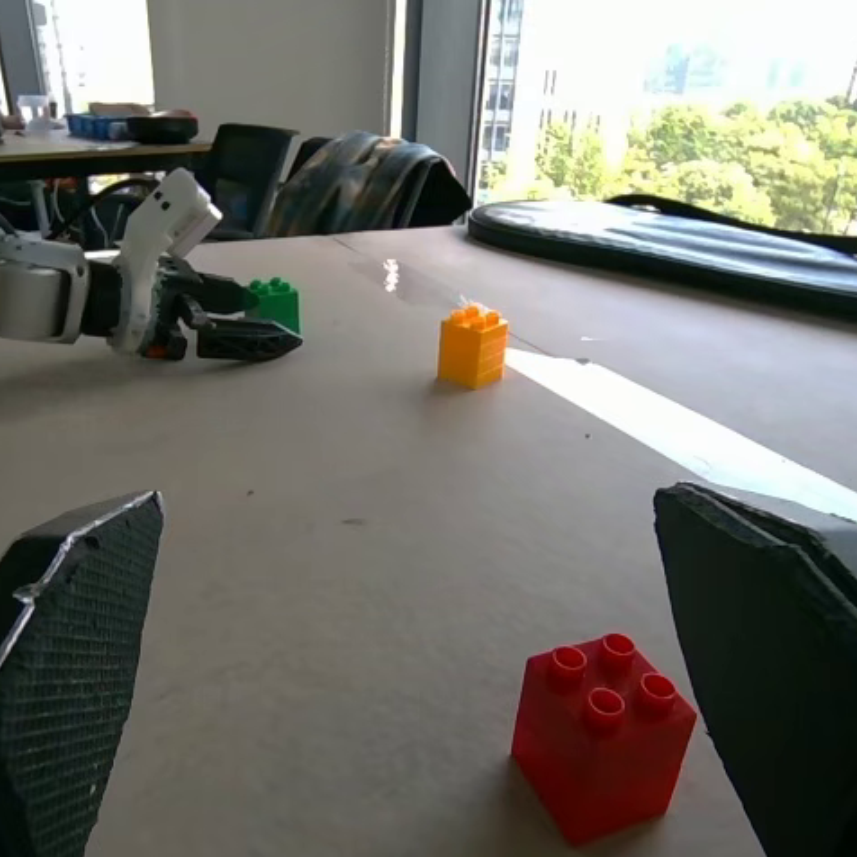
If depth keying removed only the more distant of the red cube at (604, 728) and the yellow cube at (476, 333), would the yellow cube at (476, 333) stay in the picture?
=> no
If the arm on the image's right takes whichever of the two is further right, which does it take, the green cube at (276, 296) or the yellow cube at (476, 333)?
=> the yellow cube
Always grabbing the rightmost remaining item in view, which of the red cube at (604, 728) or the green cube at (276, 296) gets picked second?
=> the green cube
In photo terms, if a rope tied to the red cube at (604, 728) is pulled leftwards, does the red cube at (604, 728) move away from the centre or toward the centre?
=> toward the centre
